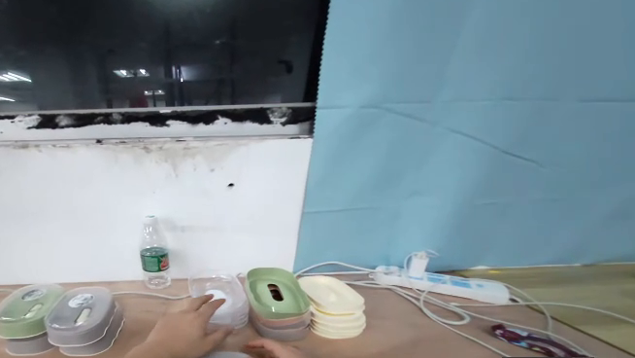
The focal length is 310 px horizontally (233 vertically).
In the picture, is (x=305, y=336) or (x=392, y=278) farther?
(x=392, y=278)

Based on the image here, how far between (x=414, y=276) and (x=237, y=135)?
569 mm

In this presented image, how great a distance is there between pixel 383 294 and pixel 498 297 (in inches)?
8.25

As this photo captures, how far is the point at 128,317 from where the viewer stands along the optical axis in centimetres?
46.3

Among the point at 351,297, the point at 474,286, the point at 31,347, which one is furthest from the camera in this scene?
the point at 474,286

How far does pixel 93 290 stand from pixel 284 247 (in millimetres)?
446

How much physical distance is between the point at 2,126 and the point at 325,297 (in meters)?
0.770

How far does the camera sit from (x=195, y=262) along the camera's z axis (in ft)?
2.130

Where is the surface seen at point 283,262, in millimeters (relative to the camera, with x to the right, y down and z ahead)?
(-67, 258, 742)

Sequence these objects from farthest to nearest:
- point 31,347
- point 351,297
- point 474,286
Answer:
point 474,286 > point 351,297 > point 31,347

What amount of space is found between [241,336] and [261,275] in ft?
0.482

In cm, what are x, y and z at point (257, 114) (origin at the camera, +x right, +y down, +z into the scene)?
(-12.3, -17.1, 68.7)

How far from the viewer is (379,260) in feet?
2.808

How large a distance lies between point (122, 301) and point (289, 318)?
0.375 metres

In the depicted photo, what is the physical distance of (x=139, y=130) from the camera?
60.0 cm

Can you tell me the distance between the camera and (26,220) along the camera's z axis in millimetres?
489

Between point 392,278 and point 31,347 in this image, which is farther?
point 392,278

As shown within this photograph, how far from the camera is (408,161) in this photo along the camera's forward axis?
79.5 centimetres

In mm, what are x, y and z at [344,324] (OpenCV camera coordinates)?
(55, 314, 510)

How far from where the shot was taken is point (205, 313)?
14.82 inches

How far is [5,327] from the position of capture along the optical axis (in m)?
0.297

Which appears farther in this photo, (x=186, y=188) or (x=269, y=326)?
(x=186, y=188)

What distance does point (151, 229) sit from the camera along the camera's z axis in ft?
1.871
